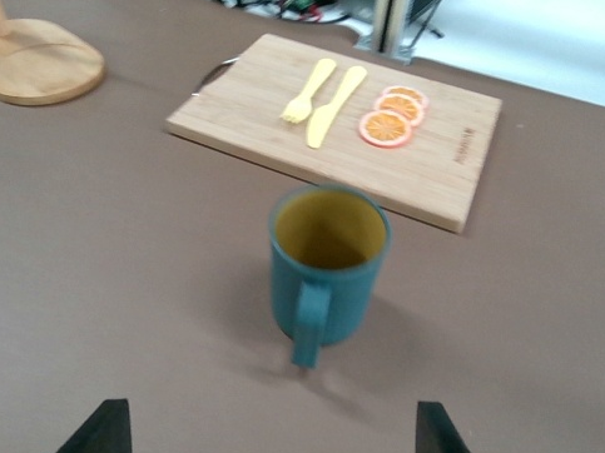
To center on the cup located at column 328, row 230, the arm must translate right.
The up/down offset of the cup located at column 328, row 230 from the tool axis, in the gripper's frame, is 5.5 centimetres up.
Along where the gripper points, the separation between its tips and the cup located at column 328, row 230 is 21.0 centimetres.
